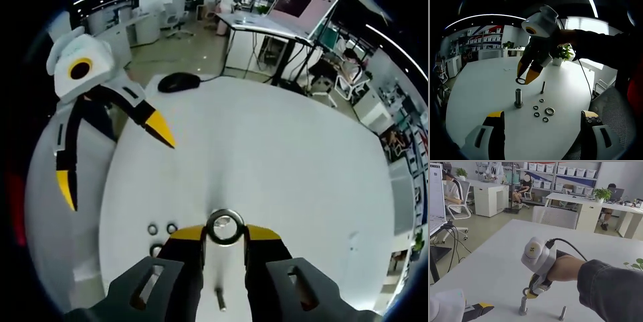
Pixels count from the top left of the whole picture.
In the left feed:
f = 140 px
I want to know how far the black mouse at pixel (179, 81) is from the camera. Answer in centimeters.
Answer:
30.3 centimeters.
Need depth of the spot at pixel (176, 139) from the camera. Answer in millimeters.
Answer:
It's 268 millimeters away.
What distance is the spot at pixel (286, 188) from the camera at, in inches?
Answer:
Its depth is about 9.9 inches.
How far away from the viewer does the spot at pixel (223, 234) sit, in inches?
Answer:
Roughly 8.3 inches.
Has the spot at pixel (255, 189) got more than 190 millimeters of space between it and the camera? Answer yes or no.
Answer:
yes
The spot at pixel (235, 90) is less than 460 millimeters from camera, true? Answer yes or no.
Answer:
yes
